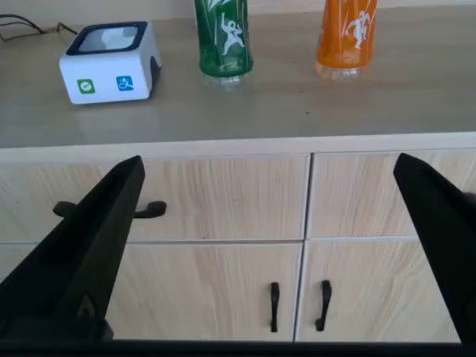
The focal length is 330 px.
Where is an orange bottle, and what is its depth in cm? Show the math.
Position in the image: (346, 36)
Edges: (319, 37), (372, 40)
Apparent span = sqrt((372 - 319)**2 + (40 - 37)**2) = 53 px
Real span ~ 6.2 cm
Depth = focal length * real span / apparent span = 330 * 6.2 / 53 = 38.6 cm
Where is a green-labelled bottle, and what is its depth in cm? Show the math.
Position in the image: (224, 37)
Edges: (198, 41), (248, 37)
Apparent span = sqrt((248 - 198)**2 + (41 - 37)**2) = 50 px
Real span ~ 5.6 cm
Depth = focal length * real span / apparent span = 330 * 5.6 / 50 = 37.0 cm
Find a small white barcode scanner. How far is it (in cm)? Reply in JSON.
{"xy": [110, 64], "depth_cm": 35.6}
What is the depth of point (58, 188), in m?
0.351
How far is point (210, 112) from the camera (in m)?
0.352
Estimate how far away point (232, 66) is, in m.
0.377
